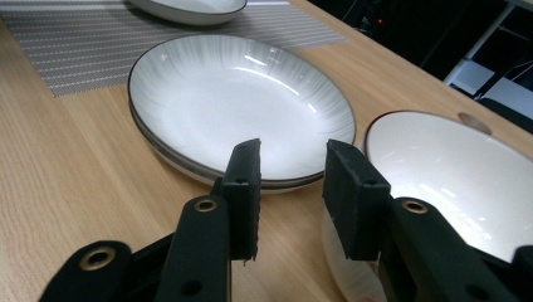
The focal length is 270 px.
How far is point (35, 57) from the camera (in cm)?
24.0
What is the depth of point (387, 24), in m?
1.849
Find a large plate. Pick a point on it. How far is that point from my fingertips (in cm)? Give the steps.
Where the fingertips would meet: at (287, 166), depth ≈ 11.2 cm
Large plate: at (243, 105), depth ≈ 25.5 cm
Forward = object depth - fingertip depth = 25.5 - 11.2 = 14.3 cm
Right of the fingertips ≈ -3.0 cm
Down from the fingertips ≈ -4.9 cm
Total distance = √(forward² + right² + down²) = √(14.3² + (-3.0)² + (-4.9)²) = 15.4 cm
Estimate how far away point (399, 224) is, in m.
0.064
